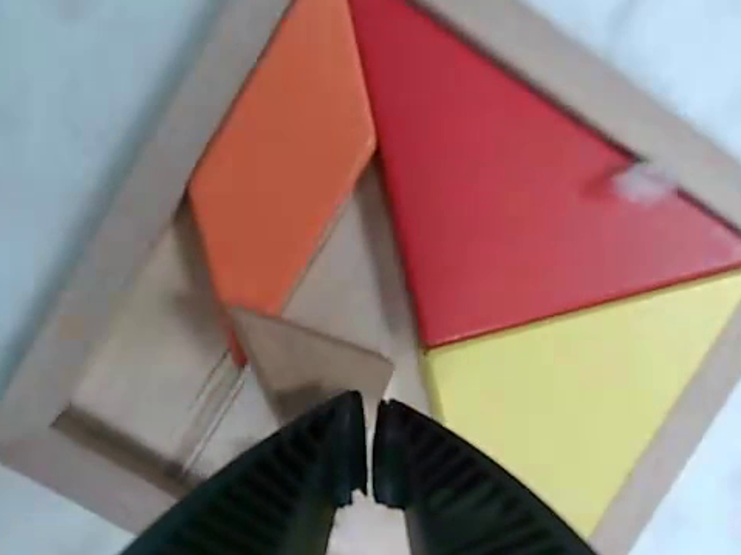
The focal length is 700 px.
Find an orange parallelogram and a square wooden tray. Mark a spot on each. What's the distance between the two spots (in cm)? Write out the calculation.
Orange parallelogram: pixel (286, 144), depth ≈ 12.0 cm
Square wooden tray: pixel (119, 252), depth ≈ 12.2 cm
Gap across the image ≈ 3.5 cm
Depth gap = 12.2 − 12.0 = 0.2 cm
Distance = √(gap across the image² + depth gap²) = √(3.5² + 0.2²) = 3.5 cm
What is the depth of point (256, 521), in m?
0.094
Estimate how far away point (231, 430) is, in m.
0.133
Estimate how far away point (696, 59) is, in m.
0.132
